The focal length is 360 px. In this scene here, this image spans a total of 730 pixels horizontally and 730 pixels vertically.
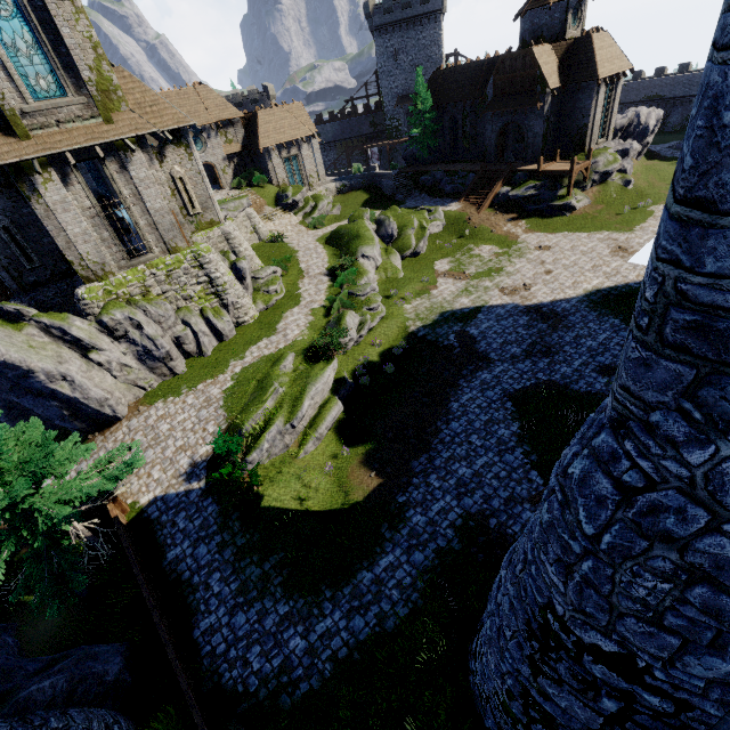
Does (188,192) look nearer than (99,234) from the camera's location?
No

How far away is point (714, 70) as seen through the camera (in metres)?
2.08

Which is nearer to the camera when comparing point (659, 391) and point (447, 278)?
point (659, 391)

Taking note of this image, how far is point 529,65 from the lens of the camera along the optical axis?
3259 cm

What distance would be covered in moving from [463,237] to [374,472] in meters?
26.0

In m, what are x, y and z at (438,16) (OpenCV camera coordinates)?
(10.43, -49.41, 51.75)

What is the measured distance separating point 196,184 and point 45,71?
820 cm

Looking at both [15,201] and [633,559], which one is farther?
[15,201]

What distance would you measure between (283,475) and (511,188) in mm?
34066

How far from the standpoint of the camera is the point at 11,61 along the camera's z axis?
581 inches

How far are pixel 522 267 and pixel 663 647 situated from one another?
2750cm

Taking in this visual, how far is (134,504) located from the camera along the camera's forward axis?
1495 centimetres

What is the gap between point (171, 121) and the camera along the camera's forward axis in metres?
20.8

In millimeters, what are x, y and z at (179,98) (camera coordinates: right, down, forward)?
(-18281, -26269, 36000)

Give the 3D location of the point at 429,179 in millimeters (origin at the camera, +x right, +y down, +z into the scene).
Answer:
(7355, -21154, 41656)

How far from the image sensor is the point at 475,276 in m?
27.8

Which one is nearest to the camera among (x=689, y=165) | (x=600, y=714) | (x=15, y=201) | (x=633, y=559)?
(x=689, y=165)

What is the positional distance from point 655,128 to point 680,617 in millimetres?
51345

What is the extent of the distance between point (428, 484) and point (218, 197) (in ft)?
119

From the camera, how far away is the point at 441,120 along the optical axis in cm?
4431

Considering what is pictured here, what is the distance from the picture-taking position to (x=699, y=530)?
10.0 feet

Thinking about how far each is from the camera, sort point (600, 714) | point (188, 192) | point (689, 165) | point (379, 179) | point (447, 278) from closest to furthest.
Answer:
1. point (689, 165)
2. point (600, 714)
3. point (188, 192)
4. point (447, 278)
5. point (379, 179)

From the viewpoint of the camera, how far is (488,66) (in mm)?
38719
